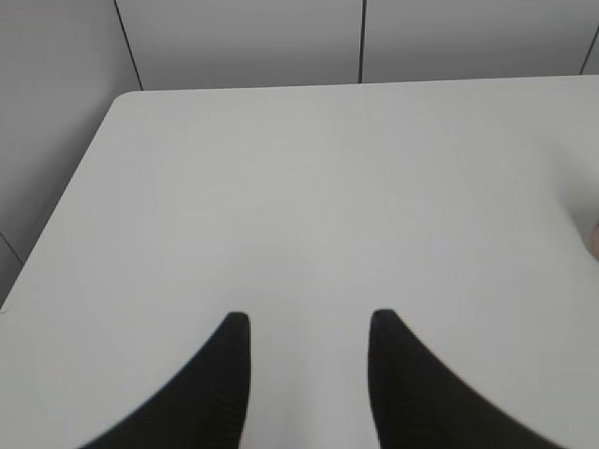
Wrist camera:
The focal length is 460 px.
Tell me how much more distant the spot at pixel [116, 148] is than the spot at pixel [465, 425]. Answer in inches.
Answer: about 22 inches
Tell me how much more distant the spot at pixel [554, 91] is than the spot at pixel [65, 274]. Answer in inches.
Answer: about 8 inches
Tell me how much more distant the spot at pixel [445, 114] is than the spot at pixel [96, 224]. Answer in inches.
Answer: about 5 inches
From this vantage point, how far off is the spot at pixel [328, 131] in inches?
Answer: about 25 inches
Estimate the true distance between the spot at pixel [116, 148] and the spot at pixel [328, 131]. Answer in inches.
Answer: about 11 inches
The spot at pixel [554, 91] from the spot at pixel [96, 224], distance in inches?
Answer: about 26 inches
How far is the spot at pixel [65, 274] located from the spot at pixel [465, 425] in inches?
Answer: about 19 inches
